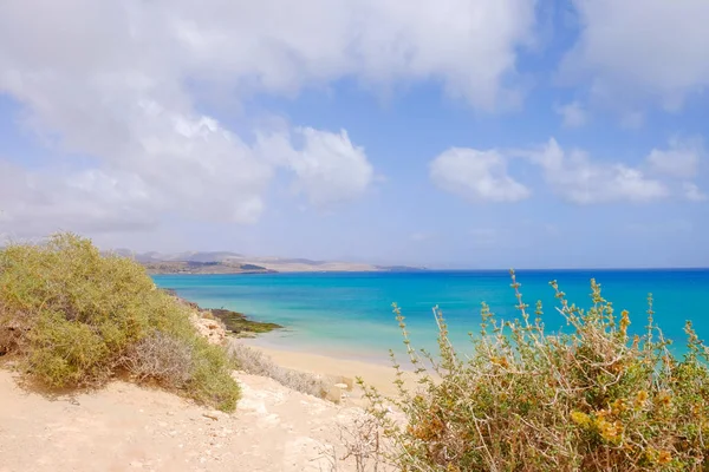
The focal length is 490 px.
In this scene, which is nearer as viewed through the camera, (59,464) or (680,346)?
(59,464)

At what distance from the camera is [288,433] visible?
8094mm

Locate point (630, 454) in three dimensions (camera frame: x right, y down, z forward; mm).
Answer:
(1255, 997, 2246)

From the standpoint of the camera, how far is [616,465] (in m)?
2.19

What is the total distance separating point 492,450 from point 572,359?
0.65 m

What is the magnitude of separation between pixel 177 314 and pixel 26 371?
8.05 ft

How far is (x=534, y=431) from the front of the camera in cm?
250

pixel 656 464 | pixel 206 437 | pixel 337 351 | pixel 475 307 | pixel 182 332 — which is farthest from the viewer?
pixel 475 307

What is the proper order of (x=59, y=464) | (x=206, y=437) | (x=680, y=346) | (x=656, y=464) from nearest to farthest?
(x=656, y=464), (x=59, y=464), (x=206, y=437), (x=680, y=346)

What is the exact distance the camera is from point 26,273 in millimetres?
8055

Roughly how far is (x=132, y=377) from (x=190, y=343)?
1.07 metres

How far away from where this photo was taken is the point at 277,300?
55938mm

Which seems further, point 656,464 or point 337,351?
point 337,351

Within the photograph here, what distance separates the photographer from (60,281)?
7.91 meters

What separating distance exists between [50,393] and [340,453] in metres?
4.28

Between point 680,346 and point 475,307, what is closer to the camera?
point 680,346

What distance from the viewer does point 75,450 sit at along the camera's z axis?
598 centimetres

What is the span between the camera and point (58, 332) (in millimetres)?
7090

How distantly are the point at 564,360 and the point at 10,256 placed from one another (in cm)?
938

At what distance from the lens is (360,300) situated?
2195 inches

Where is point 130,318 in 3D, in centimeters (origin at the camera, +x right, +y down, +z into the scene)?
(-347, 127, 766)

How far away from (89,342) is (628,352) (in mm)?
7032

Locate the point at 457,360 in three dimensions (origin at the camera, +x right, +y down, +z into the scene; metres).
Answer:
(0.65, 0.79, 3.12)
